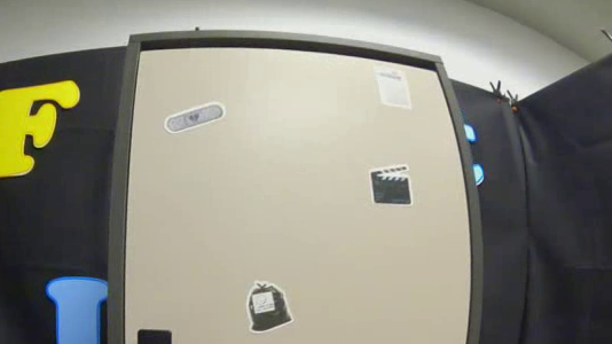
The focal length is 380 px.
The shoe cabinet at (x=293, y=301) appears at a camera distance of 318mm.
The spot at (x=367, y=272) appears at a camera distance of 339mm.
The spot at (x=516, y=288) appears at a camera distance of 975mm.
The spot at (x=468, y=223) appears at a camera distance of 378mm.
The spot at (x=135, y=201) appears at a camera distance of 323mm.
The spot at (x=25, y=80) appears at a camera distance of 795mm.
